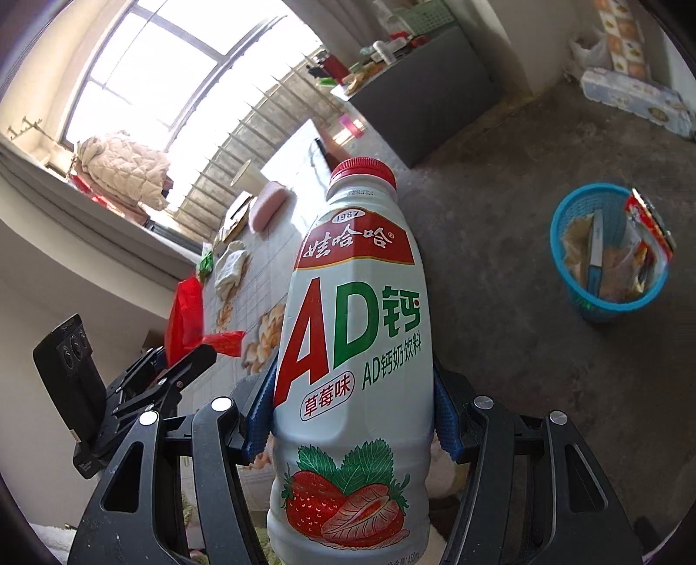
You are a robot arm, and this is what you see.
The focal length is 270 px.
How far do you reckon the spot at pixel [434, 396] is from the spot at pixel [548, 355]?
Options: 308 millimeters | 166 millimeters | 570 millimeters
570 millimeters
Depth comparison between the spot at pixel [379, 193] and the spot at pixel [548, 355]: which is farther?
Options: the spot at pixel [379, 193] | the spot at pixel [548, 355]
the spot at pixel [548, 355]
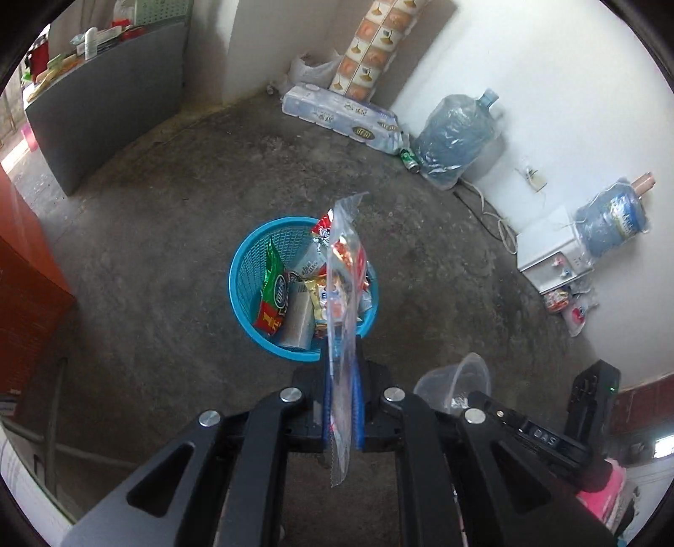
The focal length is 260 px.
How far do you reckon the spot at pixel [373, 496] is from the spot at pixel [324, 234]?
Options: 154 millimeters | 674 millimeters | 322 millimeters | 1413 millimeters
674 millimeters
Depth comparison between the spot at pixel [324, 234] and the spot at pixel [373, 142]: which is farther?
Options: the spot at pixel [373, 142] | the spot at pixel [324, 234]
the spot at pixel [373, 142]
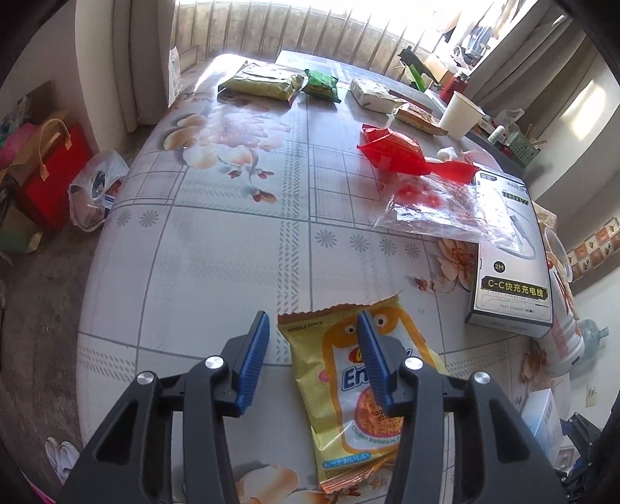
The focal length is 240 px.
How far do you reckon the spot at pixel [289, 448] is from the spot at pixel [242, 84]?
Options: 208 millimeters | 354 millimeters
354 millimeters
Depth comparison between the spot at pixel [167, 101] and the spot at pixel [289, 448]: which is farther?
Options: the spot at pixel [167, 101] | the spot at pixel [289, 448]
the spot at pixel [167, 101]
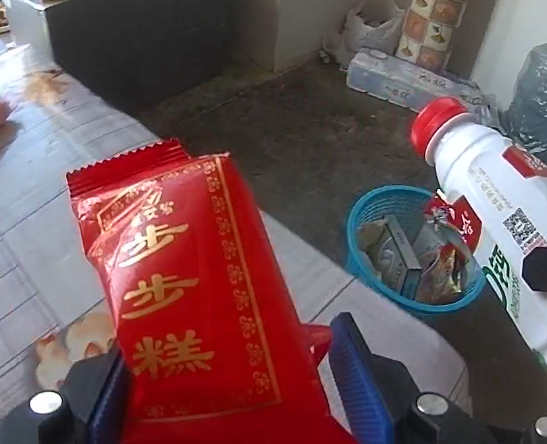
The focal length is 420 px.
How far do you reckon the spot at pixel [19, 133] is from the spot at pixel [77, 430]?
Options: 345 millimeters | 193 millimeters
345 millimeters
Depth comparison between the spot at pixel [542, 50] and the spot at pixel [293, 436]: which is farther?
Options: the spot at pixel [293, 436] | the spot at pixel [542, 50]
the spot at pixel [542, 50]
